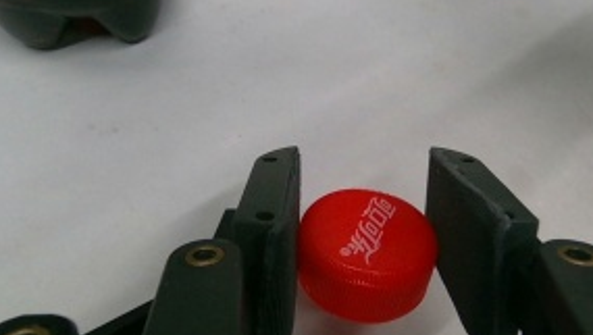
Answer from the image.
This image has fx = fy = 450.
Which is at less depth: point (100, 115) or the red cap at (367, 252)?
=> the red cap at (367, 252)
Length of the straight line joining the red cap at (367, 252) and point (365, 306), in centimeters? Round it. Spell it out.
=> one centimetre
How far does point (265, 171) lie from the point of view of this shot, in centimeters? Round it. Spell it out.
=> nine centimetres
How much is the distance from point (209, 186) to point (69, 132), in centimeters? Round it. Spell it out.
=> four centimetres
Compute the depth of point (236, 152) in camera coordinates. In centimeters, please. Round it. Spell it out.
=> thirteen centimetres
